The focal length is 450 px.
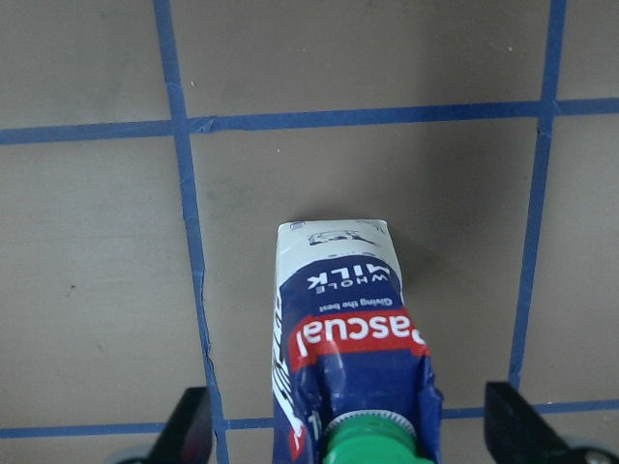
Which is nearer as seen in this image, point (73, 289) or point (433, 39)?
point (433, 39)

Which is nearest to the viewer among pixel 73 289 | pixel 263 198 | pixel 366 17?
pixel 366 17

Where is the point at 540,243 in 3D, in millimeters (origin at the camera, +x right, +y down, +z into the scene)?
(162, 8, 318)

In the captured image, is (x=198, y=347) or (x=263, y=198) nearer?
(x=263, y=198)

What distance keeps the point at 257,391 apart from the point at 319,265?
0.645 ft

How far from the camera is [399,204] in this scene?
0.308 meters

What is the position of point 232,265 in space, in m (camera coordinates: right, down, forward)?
(-0.056, 0.024, 0.321)

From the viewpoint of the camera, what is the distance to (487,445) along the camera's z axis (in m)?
0.144

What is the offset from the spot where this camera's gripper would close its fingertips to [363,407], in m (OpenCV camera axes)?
(0.005, -0.001, -0.015)

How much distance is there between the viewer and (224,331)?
13.32 inches

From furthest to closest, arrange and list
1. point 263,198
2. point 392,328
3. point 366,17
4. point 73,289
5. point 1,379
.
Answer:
point 1,379
point 73,289
point 263,198
point 366,17
point 392,328

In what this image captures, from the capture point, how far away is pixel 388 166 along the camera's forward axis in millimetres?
299

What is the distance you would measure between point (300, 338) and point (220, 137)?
6.99 inches

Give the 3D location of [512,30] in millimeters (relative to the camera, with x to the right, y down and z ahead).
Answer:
(122, -123, 273)

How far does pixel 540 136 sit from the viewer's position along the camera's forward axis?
29.4 centimetres

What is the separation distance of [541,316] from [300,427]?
10.36 inches

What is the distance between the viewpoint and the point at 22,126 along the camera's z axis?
28.8 cm

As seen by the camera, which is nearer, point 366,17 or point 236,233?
point 366,17

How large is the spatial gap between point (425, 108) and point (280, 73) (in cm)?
9.4

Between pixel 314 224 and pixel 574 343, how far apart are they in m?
0.227

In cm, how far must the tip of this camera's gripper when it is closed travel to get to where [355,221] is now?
15.5

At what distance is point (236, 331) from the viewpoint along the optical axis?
0.338 metres

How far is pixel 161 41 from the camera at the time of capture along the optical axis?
27.3 centimetres

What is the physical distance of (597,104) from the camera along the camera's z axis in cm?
28.8

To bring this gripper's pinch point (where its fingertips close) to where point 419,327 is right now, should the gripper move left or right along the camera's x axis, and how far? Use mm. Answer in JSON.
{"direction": "right", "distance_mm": 69}

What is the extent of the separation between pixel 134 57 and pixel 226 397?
0.841ft

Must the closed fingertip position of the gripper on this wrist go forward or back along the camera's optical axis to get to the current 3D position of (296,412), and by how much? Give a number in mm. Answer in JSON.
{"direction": "back", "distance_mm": 18}
